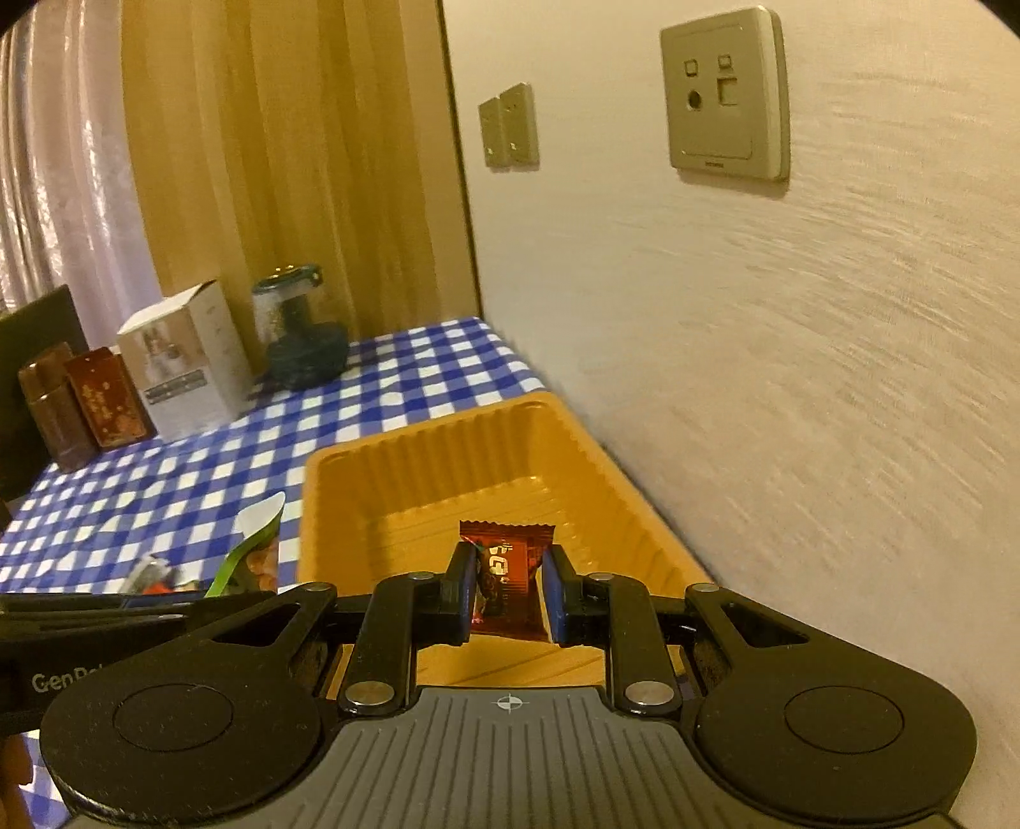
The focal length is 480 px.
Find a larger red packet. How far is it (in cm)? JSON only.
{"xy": [508, 608], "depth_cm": 13.1}
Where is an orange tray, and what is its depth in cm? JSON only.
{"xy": [387, 502], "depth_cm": 39.2}
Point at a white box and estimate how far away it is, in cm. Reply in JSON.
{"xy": [189, 370], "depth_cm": 53.1}
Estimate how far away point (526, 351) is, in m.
0.608
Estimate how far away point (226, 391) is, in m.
0.580
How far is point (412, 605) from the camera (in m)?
0.084
